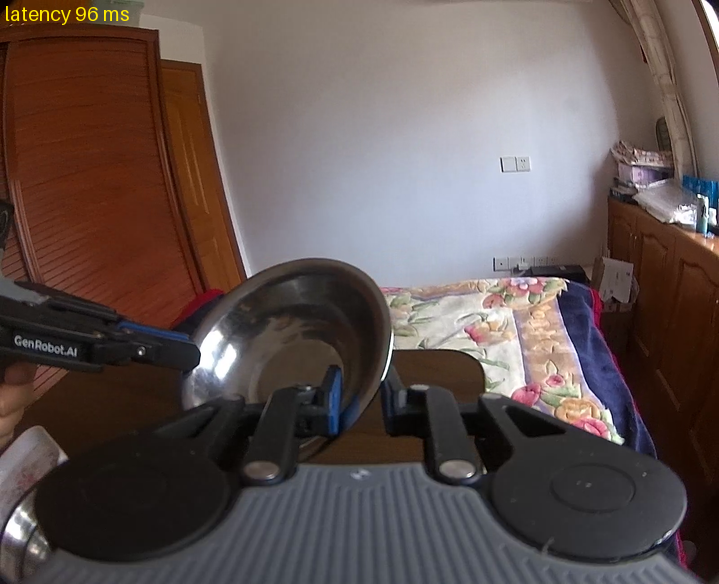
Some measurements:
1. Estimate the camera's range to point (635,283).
1.18 m
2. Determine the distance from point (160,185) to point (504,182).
1.65 m
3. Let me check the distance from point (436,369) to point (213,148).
2.20 m
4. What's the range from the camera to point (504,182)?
1.60 m
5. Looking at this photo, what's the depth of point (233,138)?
1.95 m
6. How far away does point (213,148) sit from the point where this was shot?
1.88 m
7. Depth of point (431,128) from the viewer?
1.60 m
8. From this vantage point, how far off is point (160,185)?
1.07 m
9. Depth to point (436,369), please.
0.29 m
